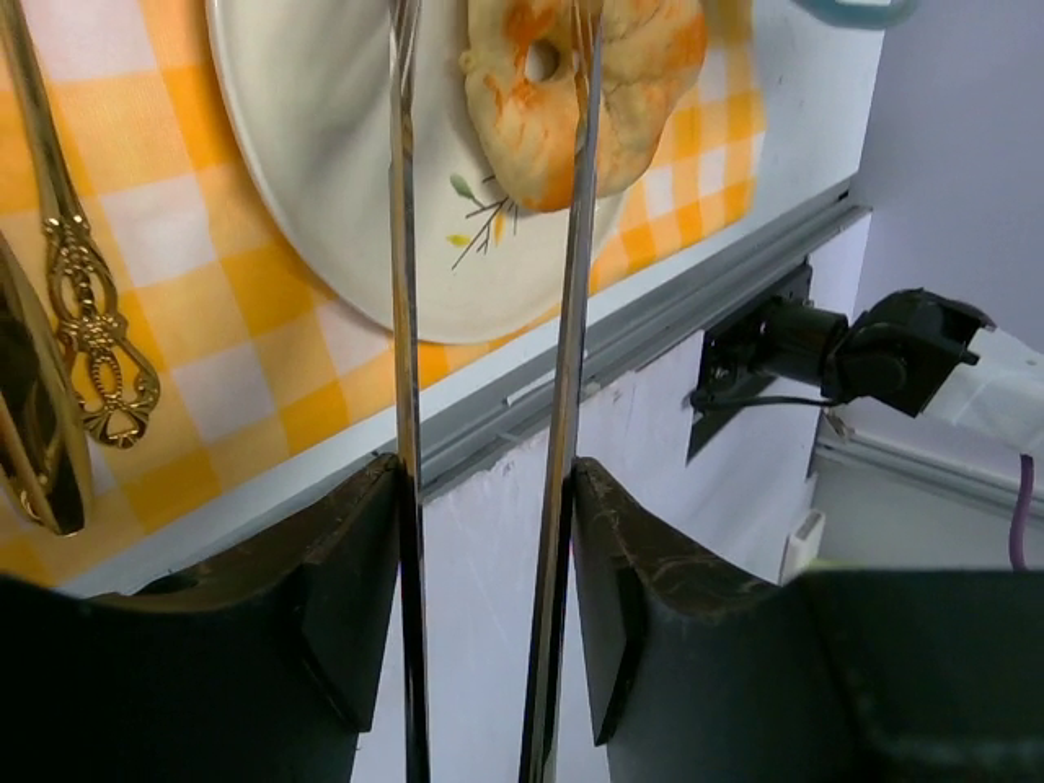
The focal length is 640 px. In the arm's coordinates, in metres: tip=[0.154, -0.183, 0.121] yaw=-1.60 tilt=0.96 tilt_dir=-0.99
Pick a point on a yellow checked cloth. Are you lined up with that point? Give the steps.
Yellow checked cloth: pixel (269, 366)
Going straight down, the gripper lands at: (263, 371)
Offset right in the picture ~ 0.002 m
Offset up in the picture ~ 0.001 m
Picture right, in the arm's axes = (cos(yaw), sin(yaw)) = (cos(-1.60), sin(-1.60)) = (-0.029, -1.000)
Picture up, in the arm's axes = (-sin(yaw), cos(yaw)) = (1.000, -0.029)
Move = offset right * picture right + offset up * picture up = 0.002 * (-0.029, -1.000) + 0.001 * (1.000, -0.029) = (0.001, -0.002) m
Goal = tip + move = (0.154, -0.183) + (0.001, -0.002) = (0.155, -0.185) m
Distance to move = sqrt(0.001**2 + (-0.002)**2) = 0.002 m
Lined up (within 0.02 m)? 0.002 < 0.02, so yes
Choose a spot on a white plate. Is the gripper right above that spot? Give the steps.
White plate: pixel (302, 64)
Going straight down, the gripper lands at: (263, 371)
Offset right in the picture ~ 0.022 m
Offset up in the picture ~ 0.091 m
Picture right, in the arm's axes = (cos(yaw), sin(yaw)) = (cos(-1.60), sin(-1.60)) = (-0.029, -1.000)
Picture up, in the arm's axes = (-sin(yaw), cos(yaw)) = (1.000, -0.029)
Move = offset right * picture right + offset up * picture up = 0.022 * (-0.029, -1.000) + 0.091 * (1.000, -0.029) = (0.090, -0.025) m
Goal = tip + move = (0.154, -0.183) + (0.090, -0.025) = (0.244, -0.208) m
Distance to move = sqrt(0.090**2 + (-0.025)**2) = 0.093 m
Lined up (within 0.02 m)? 0.093 >= 0.02, so no
